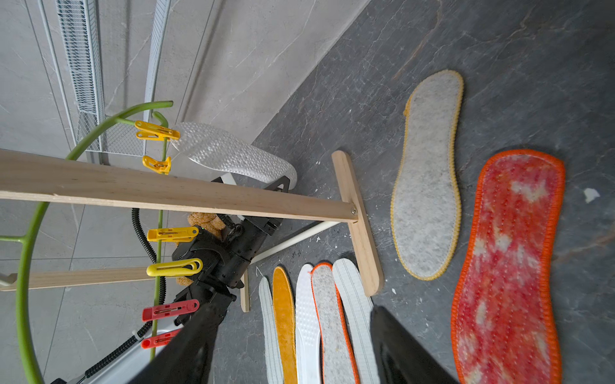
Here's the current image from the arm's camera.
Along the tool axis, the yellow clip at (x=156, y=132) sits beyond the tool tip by 25.8 centimeters.
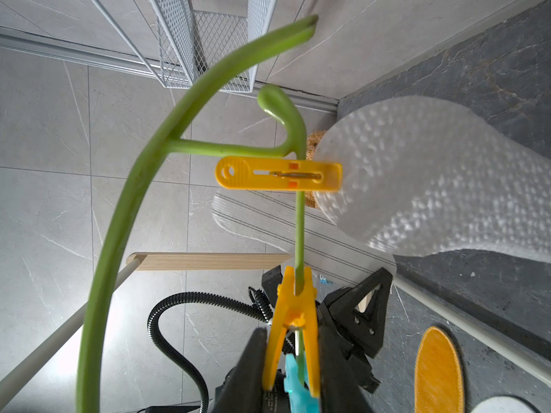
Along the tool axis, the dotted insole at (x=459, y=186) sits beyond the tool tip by 5.7 centimeters.
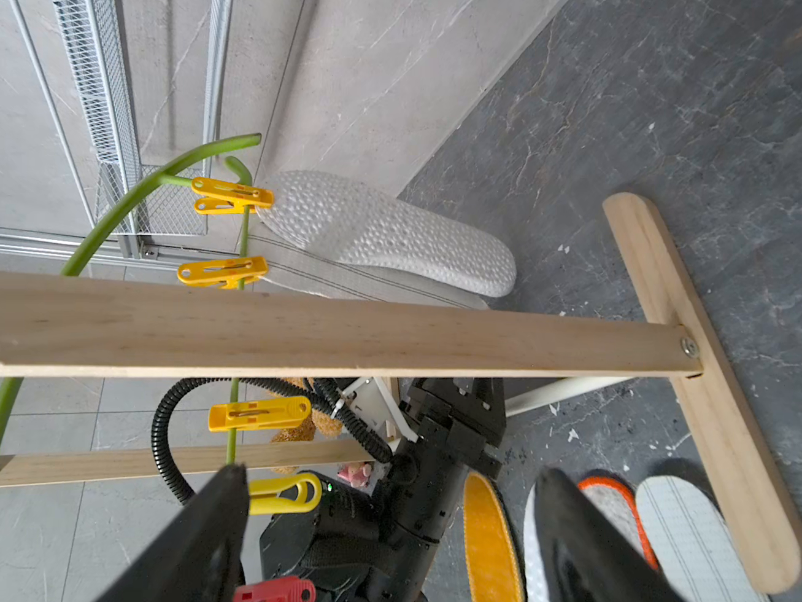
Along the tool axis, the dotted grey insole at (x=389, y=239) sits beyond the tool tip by 21.6 centimeters.
